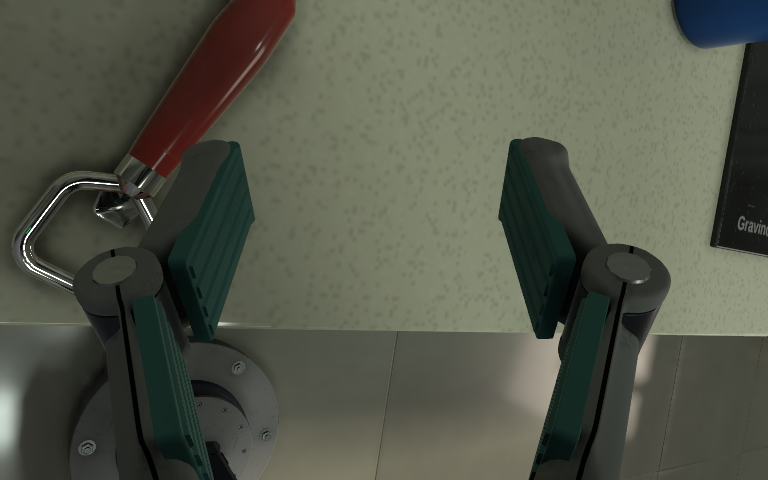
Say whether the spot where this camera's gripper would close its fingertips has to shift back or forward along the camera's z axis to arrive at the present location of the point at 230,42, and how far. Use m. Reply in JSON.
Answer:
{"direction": "forward", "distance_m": 0.061}

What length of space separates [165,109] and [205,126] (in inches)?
0.57

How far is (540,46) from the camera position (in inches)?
12.06

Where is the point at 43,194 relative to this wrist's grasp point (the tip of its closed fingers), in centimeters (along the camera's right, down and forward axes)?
(-11.1, -0.6, 4.7)

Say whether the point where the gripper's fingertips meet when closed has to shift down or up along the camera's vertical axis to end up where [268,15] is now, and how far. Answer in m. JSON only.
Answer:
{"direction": "up", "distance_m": 0.073}

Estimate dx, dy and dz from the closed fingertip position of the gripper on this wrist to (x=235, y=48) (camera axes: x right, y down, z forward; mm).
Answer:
(-51, -59, 61)

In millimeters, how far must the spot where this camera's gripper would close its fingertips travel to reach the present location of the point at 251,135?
110

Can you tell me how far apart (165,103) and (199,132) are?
15mm

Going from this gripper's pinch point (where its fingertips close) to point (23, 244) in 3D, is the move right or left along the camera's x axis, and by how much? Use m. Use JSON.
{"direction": "left", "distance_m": 0.116}

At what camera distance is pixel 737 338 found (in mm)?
2131

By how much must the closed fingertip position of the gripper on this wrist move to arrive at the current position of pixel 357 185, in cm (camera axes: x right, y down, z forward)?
(-1.0, -1.6, 12.0)

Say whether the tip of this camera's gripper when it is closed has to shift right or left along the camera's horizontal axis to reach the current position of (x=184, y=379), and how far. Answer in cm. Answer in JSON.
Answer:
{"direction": "left", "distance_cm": 3.4}

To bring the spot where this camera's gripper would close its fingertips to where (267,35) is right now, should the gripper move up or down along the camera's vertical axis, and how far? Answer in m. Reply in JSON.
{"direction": "up", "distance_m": 0.066}

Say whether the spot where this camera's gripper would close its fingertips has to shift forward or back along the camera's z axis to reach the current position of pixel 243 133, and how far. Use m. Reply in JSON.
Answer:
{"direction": "forward", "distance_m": 0.089}

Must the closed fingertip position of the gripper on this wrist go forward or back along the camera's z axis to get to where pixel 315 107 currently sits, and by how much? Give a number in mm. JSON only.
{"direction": "forward", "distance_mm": 104}

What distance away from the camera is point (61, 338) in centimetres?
90.9

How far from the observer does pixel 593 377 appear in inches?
3.25

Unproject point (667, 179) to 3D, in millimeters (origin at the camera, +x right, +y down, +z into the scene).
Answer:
(198, -42, 386)

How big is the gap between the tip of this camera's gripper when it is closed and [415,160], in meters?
0.14

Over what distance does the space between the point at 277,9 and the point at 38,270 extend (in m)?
0.12
